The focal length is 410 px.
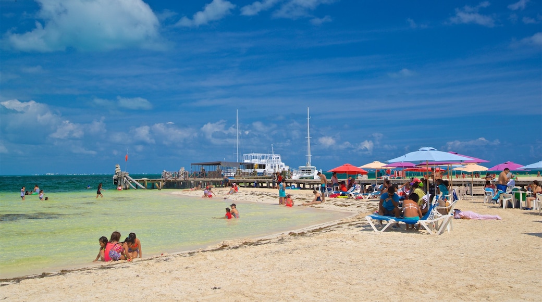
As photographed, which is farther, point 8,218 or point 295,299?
point 8,218

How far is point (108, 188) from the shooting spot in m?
58.7

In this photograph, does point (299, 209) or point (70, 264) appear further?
point (299, 209)

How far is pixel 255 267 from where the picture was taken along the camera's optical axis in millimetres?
6586

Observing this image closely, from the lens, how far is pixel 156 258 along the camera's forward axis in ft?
27.0

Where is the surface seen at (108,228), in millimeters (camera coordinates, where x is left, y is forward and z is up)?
(5693, 14391, -2706)

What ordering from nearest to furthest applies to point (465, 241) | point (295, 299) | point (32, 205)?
point (295, 299)
point (465, 241)
point (32, 205)

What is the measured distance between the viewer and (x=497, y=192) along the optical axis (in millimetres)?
15656

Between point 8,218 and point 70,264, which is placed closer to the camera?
point 70,264

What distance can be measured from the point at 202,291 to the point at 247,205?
17.9 m

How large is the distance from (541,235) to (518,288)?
169 inches

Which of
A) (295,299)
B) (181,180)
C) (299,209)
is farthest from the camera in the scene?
(181,180)

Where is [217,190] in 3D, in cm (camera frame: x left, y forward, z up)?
(480, 3662, -355)

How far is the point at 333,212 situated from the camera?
696 inches

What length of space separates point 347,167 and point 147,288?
19.1 m

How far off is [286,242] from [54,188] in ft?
182

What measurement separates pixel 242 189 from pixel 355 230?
27.6m

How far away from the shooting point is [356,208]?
59.2 feet

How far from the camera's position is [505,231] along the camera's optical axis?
9109 millimetres

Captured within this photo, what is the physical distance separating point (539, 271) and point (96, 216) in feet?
57.3

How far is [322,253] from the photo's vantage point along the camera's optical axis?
7352mm

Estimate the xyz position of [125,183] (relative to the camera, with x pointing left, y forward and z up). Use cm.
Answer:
(1711, 4834, -383)

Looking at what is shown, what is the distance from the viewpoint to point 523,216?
11.8 metres
